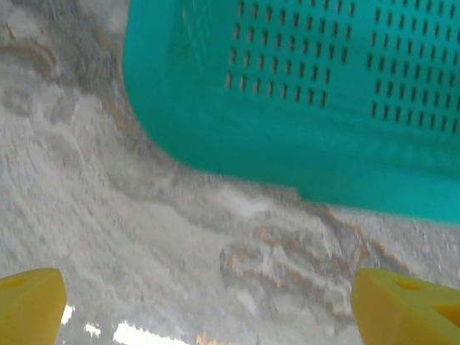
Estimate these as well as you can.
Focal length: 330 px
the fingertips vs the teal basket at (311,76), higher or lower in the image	Lower.
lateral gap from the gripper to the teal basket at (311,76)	6.7 centimeters to the right.
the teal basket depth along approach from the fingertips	14.6 centimeters.
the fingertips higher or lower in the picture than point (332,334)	Higher.
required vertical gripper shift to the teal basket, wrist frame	3.1 centimeters up.
